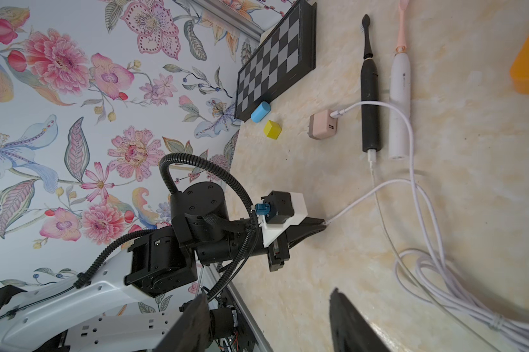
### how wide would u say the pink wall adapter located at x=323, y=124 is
Roughly 51 mm.

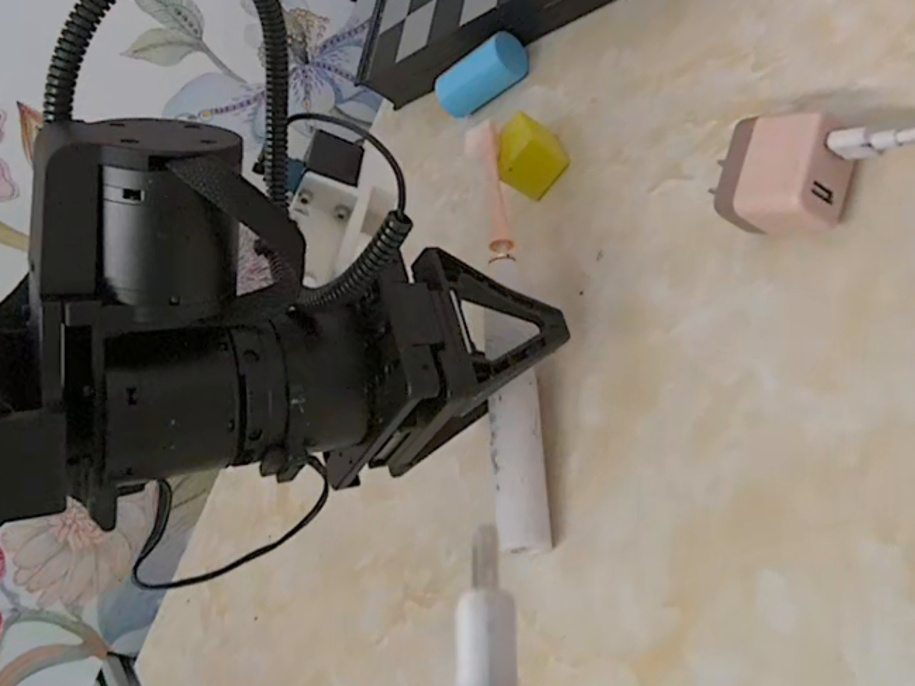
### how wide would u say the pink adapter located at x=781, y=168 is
Roughly 49 mm.

